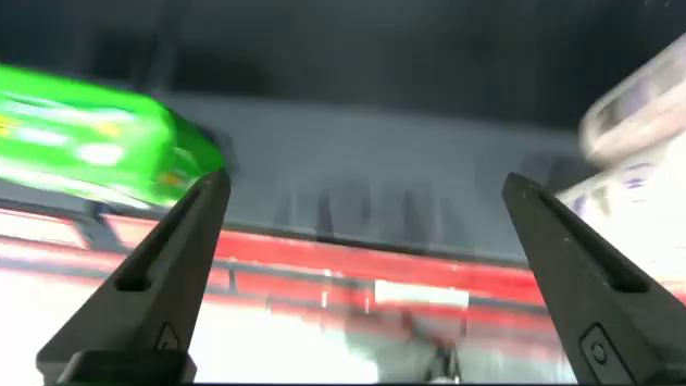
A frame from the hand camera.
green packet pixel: (92, 134)
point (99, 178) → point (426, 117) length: 0.278 m.
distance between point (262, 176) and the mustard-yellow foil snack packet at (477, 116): Mustard-yellow foil snack packet not found.
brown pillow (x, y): Brown pillow not found.
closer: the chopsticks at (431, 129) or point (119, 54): Not found.
